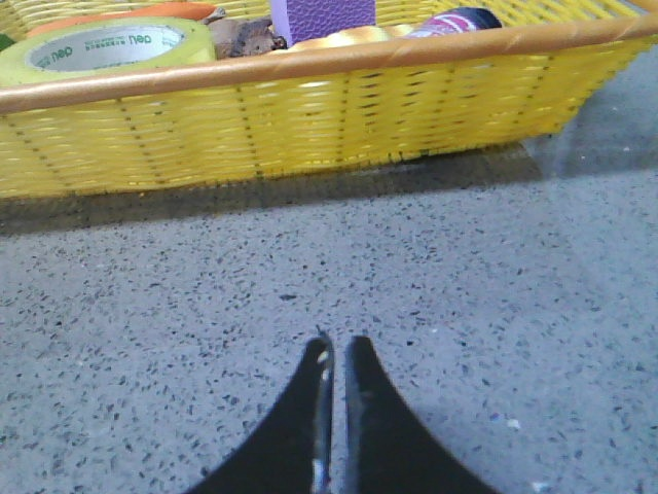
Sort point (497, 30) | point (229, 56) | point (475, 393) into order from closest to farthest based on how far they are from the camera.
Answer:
point (475, 393) < point (497, 30) < point (229, 56)

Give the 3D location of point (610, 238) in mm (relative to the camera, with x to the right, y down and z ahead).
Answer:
(112, 1, 206)

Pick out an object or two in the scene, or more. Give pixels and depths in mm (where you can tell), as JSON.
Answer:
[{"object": "purple block", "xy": [321, 15], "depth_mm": 322}, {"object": "basket", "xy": [309, 117], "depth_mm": 209}, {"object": "gold roll", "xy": [350, 38]}]

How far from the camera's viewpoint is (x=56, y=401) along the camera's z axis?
0.161 metres

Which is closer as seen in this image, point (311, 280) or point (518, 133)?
point (311, 280)

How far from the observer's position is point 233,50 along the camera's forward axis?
13.65 inches

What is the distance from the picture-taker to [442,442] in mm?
142

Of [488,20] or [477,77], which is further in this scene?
[488,20]

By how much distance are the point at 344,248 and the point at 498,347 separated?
0.241 feet

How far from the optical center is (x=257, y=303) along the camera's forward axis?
0.189 m

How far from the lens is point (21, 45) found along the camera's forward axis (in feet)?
0.909

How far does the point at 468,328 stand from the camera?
17.3cm

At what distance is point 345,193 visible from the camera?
243 mm

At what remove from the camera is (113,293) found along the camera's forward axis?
0.198m

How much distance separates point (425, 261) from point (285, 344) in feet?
0.217

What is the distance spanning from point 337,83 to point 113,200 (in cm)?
13.1

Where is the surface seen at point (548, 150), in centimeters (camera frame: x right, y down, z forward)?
(11.2, -4.4, 26.3)

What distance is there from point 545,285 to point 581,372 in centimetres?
3.8
